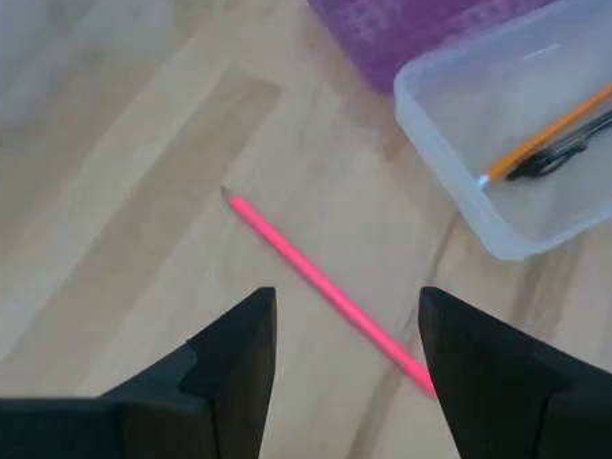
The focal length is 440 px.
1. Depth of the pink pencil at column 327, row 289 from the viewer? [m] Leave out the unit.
0.243
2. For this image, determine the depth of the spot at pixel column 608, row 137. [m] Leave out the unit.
0.273
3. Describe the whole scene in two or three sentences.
Your black gripper jaws are open at the bottom of the view, over a light wooden surface with a bright pink pencil lying on it. At the upper right is a translucent plastic container holding an orange pencil-like stick and a black pen-like object. A purple, textured item lies at the top beside the container.
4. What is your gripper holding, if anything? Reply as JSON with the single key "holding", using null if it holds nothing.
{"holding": null}
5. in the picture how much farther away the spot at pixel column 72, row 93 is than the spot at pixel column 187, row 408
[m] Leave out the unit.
0.268
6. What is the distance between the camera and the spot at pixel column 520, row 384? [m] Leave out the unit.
0.063
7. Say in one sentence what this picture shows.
A bright pink pencil lies on a wooden surface in front of your open black gripper, near a translucent plastic container with writing tools in it.
